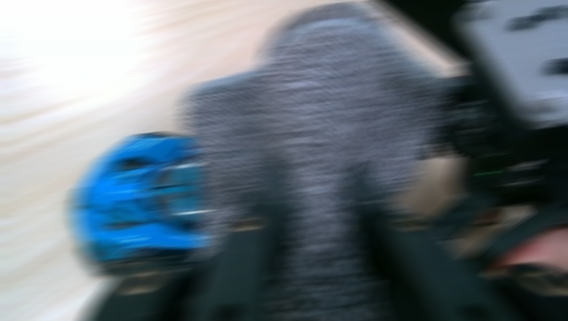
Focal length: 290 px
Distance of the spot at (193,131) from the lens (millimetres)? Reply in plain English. Somewhere near 115 mm.
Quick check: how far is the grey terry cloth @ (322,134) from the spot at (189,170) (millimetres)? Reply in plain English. The distance is about 87 mm.
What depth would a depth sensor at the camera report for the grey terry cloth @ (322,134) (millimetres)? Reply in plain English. That's 85 mm.
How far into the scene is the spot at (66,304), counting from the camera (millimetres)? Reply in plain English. 125 mm, roughly.
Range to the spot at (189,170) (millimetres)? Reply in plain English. About 147 mm.
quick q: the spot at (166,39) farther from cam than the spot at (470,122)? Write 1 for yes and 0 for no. 1
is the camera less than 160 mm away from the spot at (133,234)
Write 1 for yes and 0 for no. 1
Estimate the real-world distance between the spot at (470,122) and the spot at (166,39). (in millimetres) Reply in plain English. The distance is about 216 mm.
